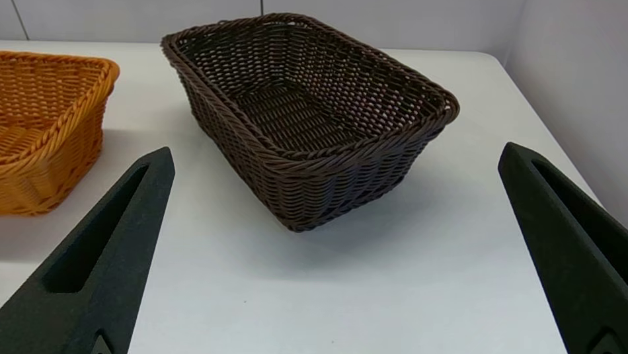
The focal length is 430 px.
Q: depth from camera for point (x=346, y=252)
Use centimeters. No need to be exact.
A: 35 cm
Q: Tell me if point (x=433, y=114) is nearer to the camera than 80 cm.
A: yes
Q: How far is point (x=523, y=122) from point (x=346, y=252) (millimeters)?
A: 297 mm
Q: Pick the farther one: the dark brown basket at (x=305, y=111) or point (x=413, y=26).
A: point (x=413, y=26)
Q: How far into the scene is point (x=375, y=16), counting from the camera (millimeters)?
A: 650 mm
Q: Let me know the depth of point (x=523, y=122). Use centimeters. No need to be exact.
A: 51 cm
